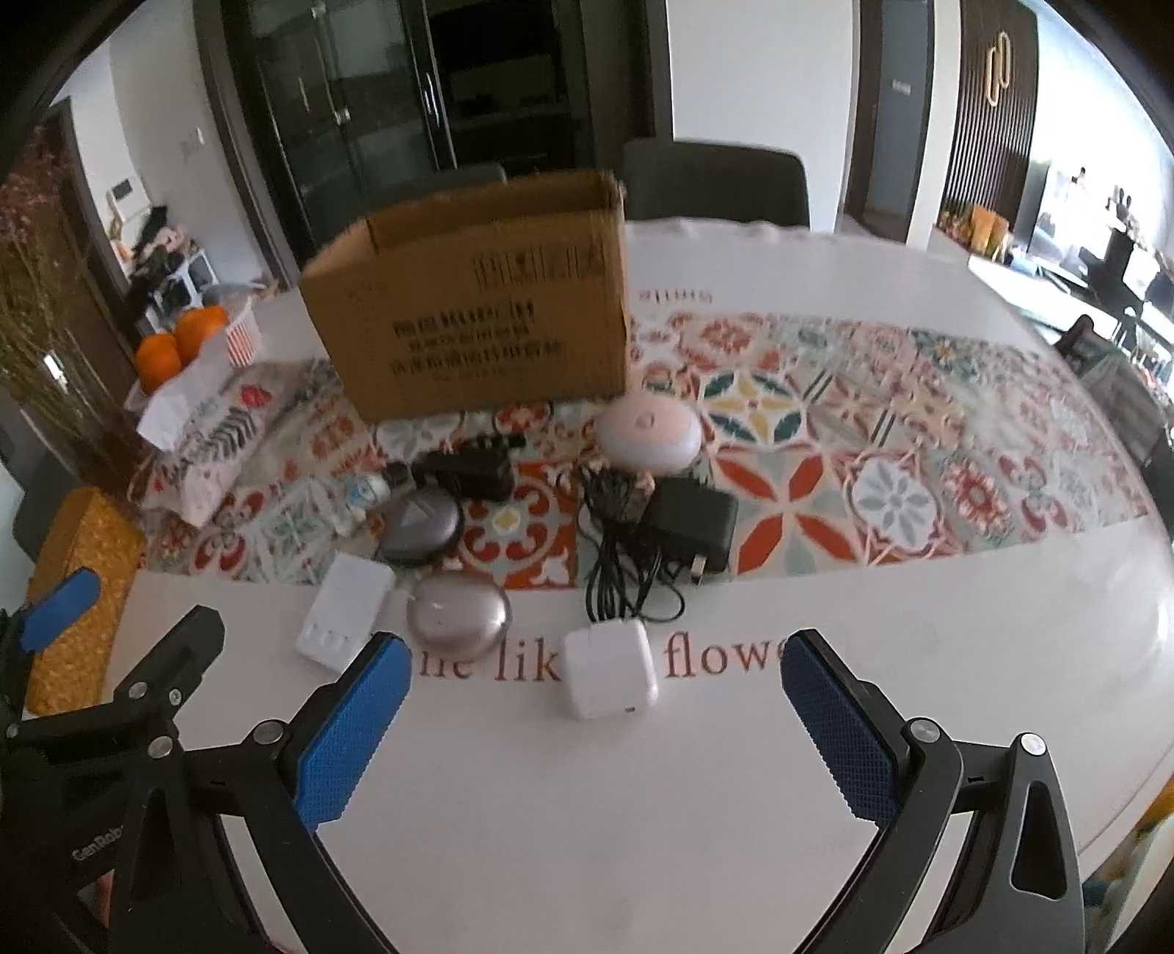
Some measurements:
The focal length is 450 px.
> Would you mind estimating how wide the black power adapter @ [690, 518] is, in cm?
about 5.3 cm
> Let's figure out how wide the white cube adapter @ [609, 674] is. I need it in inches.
about 1.7 in
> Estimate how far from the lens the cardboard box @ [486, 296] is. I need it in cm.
about 26.9 cm
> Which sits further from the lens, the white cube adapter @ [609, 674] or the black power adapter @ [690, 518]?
the black power adapter
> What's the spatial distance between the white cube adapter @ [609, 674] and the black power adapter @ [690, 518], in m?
about 0.098 m
